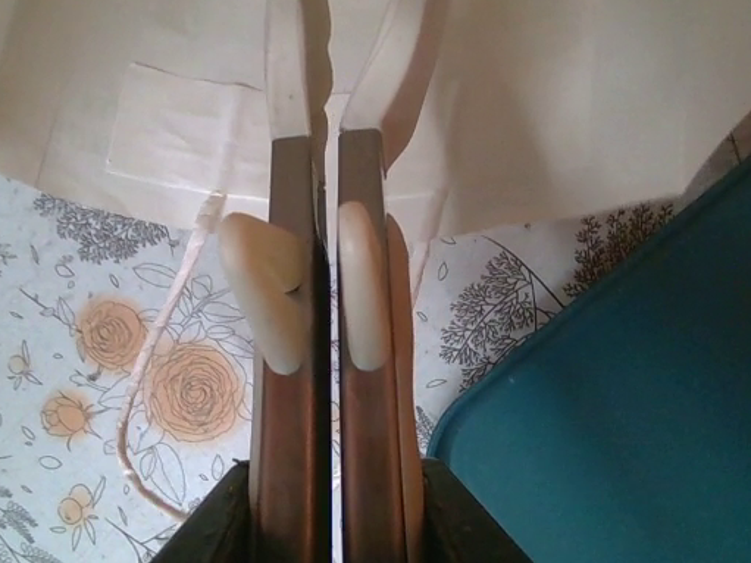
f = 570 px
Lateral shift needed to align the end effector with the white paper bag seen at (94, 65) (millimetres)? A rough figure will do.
83 mm to the left, more or less.
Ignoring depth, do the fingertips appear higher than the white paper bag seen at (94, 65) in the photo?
No.
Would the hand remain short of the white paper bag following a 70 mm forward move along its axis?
Yes
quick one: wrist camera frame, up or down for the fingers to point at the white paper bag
Go up to aim at the white paper bag.
